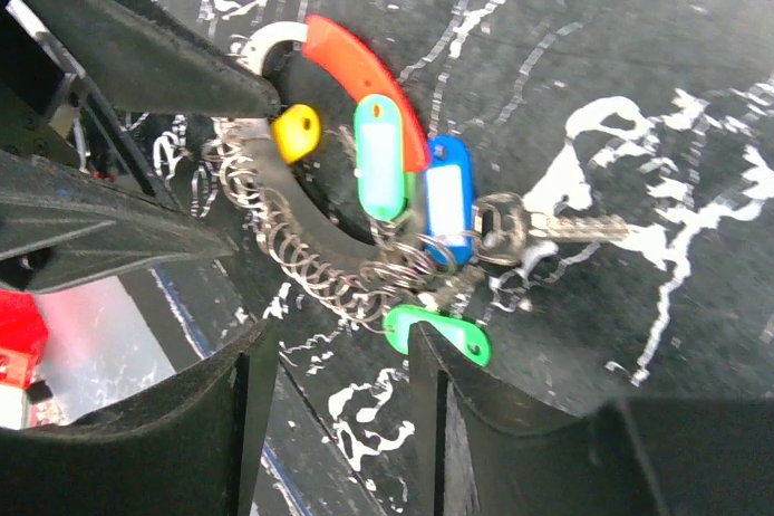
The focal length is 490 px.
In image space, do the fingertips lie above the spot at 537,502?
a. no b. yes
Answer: b.
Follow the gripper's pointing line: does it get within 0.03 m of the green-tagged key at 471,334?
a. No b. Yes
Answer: a.
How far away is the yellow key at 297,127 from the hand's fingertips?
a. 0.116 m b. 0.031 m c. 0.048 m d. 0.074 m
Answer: a.
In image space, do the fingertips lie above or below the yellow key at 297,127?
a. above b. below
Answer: b.
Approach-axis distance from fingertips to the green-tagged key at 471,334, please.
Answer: 0.022 m
